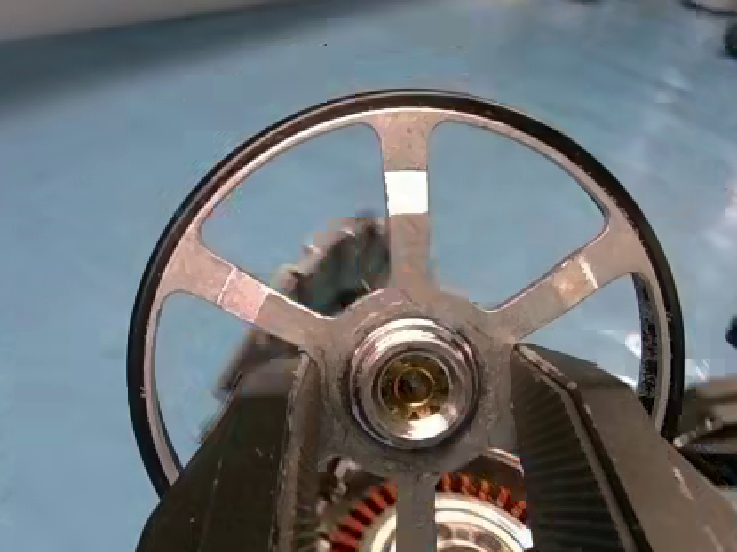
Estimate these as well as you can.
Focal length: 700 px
range to the rotor located at (409, 178): 4.0 inches.
spatial distance the rotor located at (409, 178) to point (601, 519): 2.1 inches.
point (535, 290) distance from viewpoint: 4.0 inches.
greater camera distance (point (601, 519), point (608, 268)): Point (608, 268).
point (693, 551) camera depth: 2.4 inches.
range to point (595, 393): 3.1 inches.
